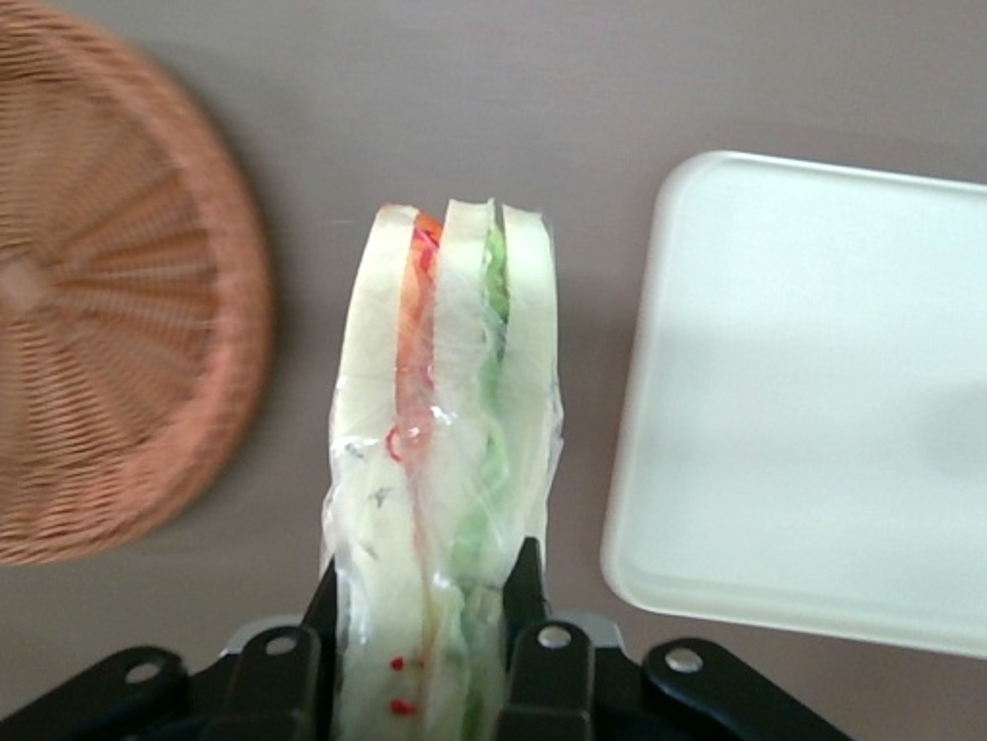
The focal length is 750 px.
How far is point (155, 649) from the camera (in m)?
0.111
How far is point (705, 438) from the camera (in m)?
0.425
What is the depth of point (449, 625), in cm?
12.8
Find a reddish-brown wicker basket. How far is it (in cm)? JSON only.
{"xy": [68, 314], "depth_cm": 41.9}
